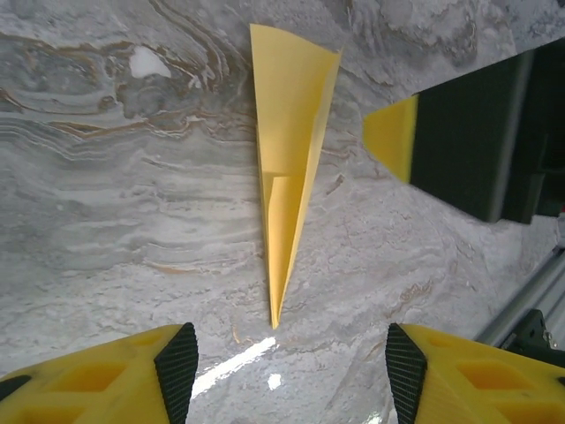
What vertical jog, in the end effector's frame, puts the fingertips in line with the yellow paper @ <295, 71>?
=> 0.057 metres up.
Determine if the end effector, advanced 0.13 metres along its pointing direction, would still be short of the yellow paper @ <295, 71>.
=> Yes.
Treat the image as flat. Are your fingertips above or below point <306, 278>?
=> Below.
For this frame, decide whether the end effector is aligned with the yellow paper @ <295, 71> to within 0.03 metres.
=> No.
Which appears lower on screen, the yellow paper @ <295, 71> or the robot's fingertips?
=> The robot's fingertips.
